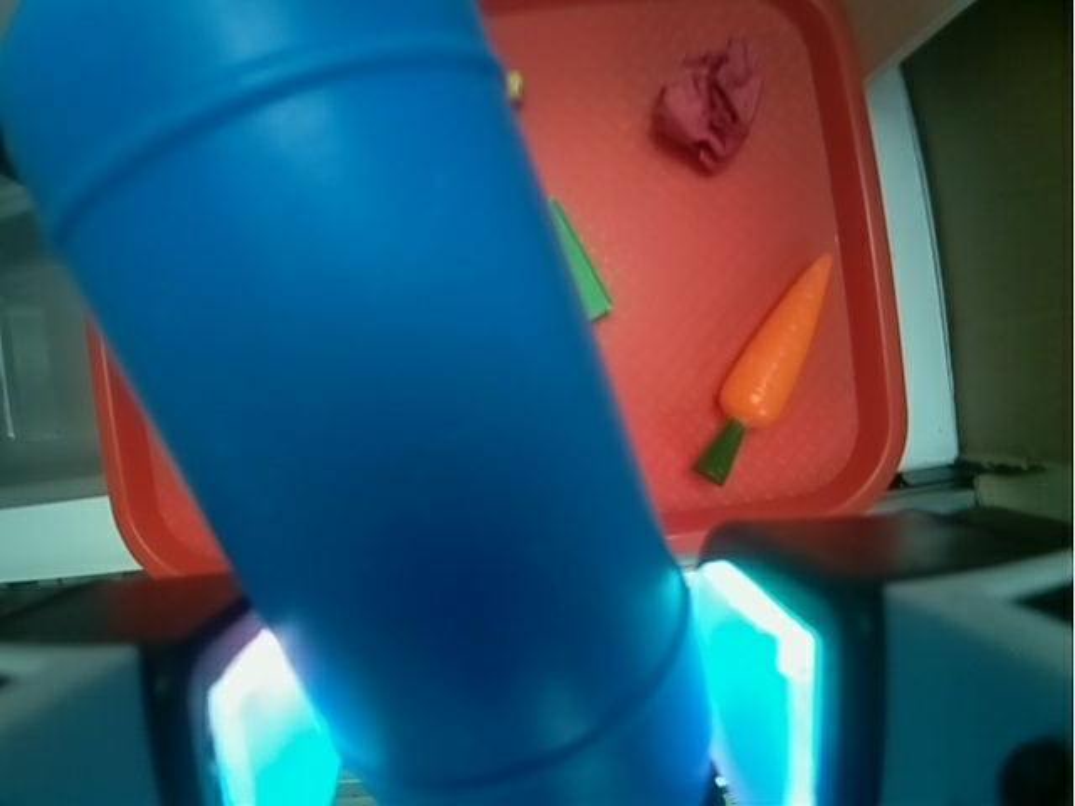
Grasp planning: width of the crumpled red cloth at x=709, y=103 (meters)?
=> 0.043 m
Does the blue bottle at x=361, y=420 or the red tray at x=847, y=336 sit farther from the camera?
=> the red tray
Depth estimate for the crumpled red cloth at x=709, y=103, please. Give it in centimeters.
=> 25.0 cm
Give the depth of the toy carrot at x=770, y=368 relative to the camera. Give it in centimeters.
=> 26.6 cm
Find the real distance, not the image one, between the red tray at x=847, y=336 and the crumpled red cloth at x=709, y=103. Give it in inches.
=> 5.4 in
